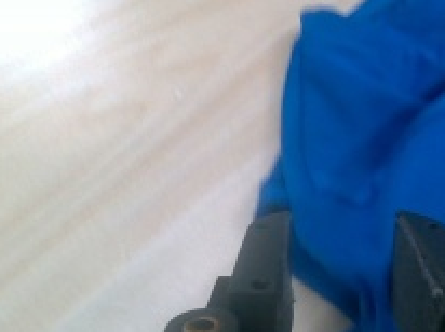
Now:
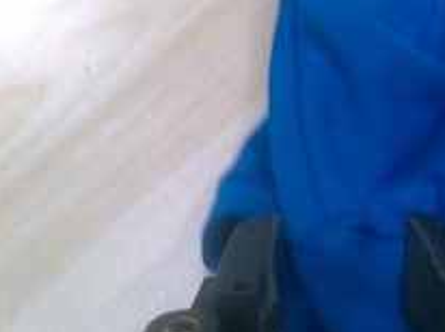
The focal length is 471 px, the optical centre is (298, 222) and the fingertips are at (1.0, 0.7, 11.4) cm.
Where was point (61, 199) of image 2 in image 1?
[158, 185]
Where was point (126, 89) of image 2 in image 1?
[202, 110]
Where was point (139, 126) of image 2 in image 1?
[213, 135]
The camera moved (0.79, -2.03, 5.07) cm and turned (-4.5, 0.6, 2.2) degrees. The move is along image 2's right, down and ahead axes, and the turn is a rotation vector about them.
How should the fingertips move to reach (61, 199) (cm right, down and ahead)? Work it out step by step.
In image 1: (158, 185)
Lens distortion: small
With the camera's turn undone = (158, 185) rotated by (4.5, -0.6, -2.2) degrees = (149, 153)
Shift in x = 149 - 61 = 88 px
Pixels from centre = 149 - 298 = -149 px
Depth = (focal length × move right - pixels from centre × move ahead) / shift = (471 × 0.79 - (-149) × 5.07) / 88 = (372.09 - (-755.43)) / 88 = 1127.52 / 88 = 12.8 cm
Right of the camera = (x - centre x) × depth / focal length = (61 - 298) × 12.8 / 471 = -6.4 cm
Down from the camera = (y - centre y) × depth / focal length = (199 - 222) × 12.8 / 471 = -0.6 cm
Offset = (right, down, depth) - fingertips = (-6.4, -0.6, 12.8) - (1.0, 0.7, 11.4) = (-7.4, -1.3, 1.4) cm
Would closing now pinch that exact spot? no
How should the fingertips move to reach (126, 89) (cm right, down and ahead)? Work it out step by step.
In image 1: (202, 110)
Lens distortion: small
With the camera's turn undone = (202, 110) rotated by (4.5, -0.6, -2.2) degrees = (190, 74)
Shift in x = 190 - 126 = 64 px
Pixels from centre = 190 - 298 = -108 px
Depth = (focal length × move right - pixels from centre × move ahead) / shift = (471 × 0.79 - (-108) × 5.07) / 64 = (372.09 - (-547.56)) / 64 = 919.65 / 64 = 14.4 cm
Right of the camera = (x - centre x) × depth / focal length = (126 - 298) × 14.4 / 471 = -5.3 cm
Down from the camera = (y - centre y) × depth / focal length = (89 - 222) × 14.4 / 471 = -4.1 cm
Offset = (right, down, depth) - fingertips = (-5.3, -4.1, 14.4) - (1.0, 0.7, 11.4) = (-6.3, -4.8, 3.0) cm
Would closing now pinch that exact spot? no
